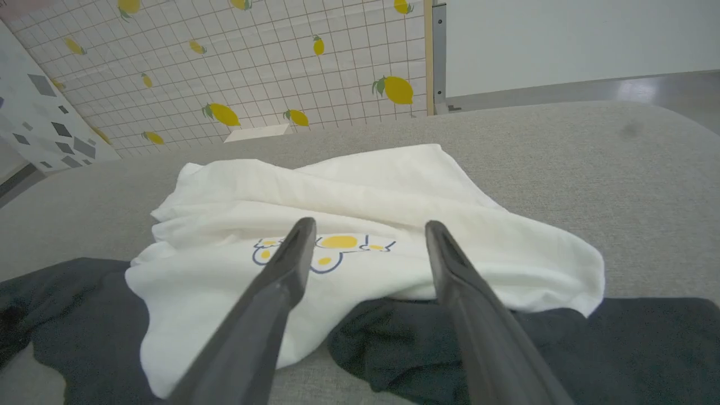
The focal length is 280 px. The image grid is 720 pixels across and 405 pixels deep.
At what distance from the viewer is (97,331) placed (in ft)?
0.663

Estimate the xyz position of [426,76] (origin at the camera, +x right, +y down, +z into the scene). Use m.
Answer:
(0.194, -0.360, 0.795)

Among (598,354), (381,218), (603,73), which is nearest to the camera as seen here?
(598,354)

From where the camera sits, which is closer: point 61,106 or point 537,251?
point 537,251

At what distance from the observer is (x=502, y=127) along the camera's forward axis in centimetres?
32.3

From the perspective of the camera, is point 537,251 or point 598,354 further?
point 537,251

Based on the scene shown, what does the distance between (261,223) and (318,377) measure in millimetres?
126

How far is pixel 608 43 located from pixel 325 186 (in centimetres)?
112.2

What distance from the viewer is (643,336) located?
14.6cm

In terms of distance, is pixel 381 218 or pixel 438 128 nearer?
pixel 381 218

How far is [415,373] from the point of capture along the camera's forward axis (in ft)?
0.493

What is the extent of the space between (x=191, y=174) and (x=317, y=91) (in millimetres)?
633

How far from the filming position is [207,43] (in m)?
0.794

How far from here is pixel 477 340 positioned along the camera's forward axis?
0.066m

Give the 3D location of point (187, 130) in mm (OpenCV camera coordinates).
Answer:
(-641, -266, 1021)

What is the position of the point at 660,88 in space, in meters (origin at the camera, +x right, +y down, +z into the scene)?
(1.063, -0.400, 0.922)

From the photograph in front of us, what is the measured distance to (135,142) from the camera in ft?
3.570

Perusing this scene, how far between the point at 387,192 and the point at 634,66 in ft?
3.861

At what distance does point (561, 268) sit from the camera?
0.177 m

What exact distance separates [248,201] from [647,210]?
0.331m

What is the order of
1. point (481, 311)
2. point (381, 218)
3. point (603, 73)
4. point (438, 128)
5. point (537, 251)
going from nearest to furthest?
point (481, 311), point (537, 251), point (381, 218), point (438, 128), point (603, 73)

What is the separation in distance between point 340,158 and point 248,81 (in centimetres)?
74.0

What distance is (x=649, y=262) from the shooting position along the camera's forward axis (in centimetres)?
17.9
